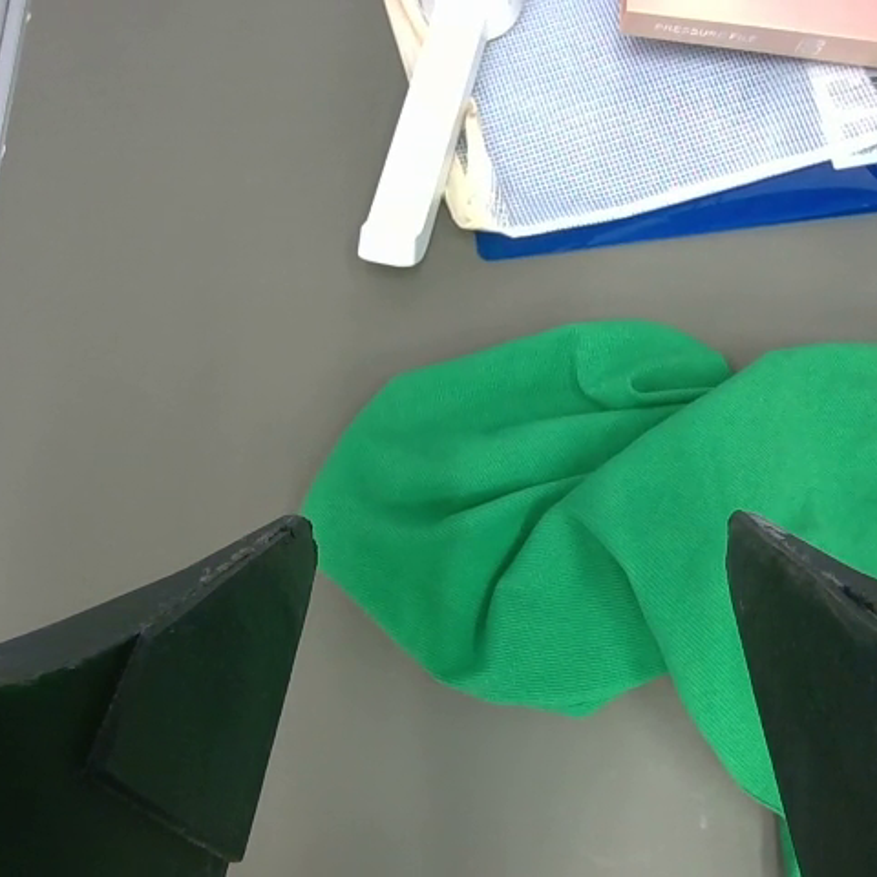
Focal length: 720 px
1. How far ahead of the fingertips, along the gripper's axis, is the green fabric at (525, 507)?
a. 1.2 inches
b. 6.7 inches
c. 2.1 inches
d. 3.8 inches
d. 3.8 inches
